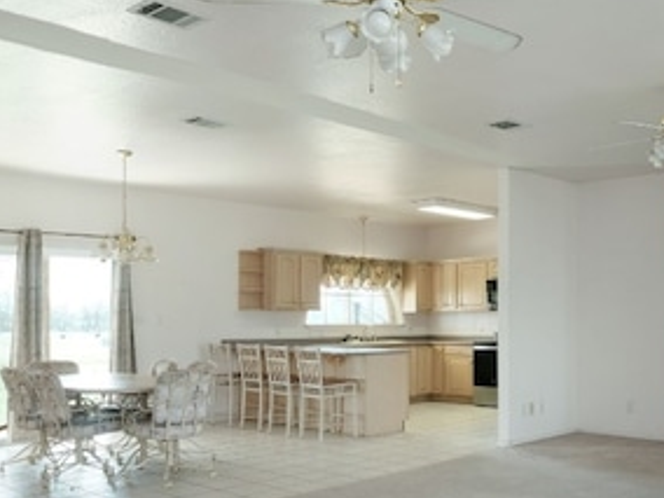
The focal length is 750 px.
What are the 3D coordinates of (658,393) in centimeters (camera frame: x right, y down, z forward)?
(328, 146, 702)

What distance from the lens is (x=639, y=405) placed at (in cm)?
718

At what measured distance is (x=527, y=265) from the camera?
7.23m

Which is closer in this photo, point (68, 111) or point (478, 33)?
point (478, 33)

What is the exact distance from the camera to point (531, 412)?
7178mm

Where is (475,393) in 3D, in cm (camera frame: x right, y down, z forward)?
(208, 210, 1056)

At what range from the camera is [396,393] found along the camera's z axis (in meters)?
8.27

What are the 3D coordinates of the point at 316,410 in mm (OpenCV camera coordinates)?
(-132, 1845, 8690)

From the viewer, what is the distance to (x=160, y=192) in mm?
9548

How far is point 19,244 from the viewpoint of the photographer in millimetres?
8586

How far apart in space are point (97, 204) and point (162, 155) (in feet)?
6.88

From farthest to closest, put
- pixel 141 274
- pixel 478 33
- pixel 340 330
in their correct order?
pixel 340 330 → pixel 141 274 → pixel 478 33

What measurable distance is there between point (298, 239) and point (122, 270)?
2.49 metres

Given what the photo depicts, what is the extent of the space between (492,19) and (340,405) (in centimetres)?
549

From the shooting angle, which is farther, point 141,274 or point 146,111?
point 141,274

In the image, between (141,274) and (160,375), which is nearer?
(160,375)

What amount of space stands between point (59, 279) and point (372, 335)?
446 centimetres

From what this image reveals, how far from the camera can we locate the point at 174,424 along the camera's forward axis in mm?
6025

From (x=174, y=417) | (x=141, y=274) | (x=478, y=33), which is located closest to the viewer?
(x=478, y=33)

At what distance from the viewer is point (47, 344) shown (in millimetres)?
8674

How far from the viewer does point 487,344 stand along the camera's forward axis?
1056cm

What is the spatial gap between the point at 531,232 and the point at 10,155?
488 cm

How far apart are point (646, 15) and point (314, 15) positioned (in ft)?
5.22
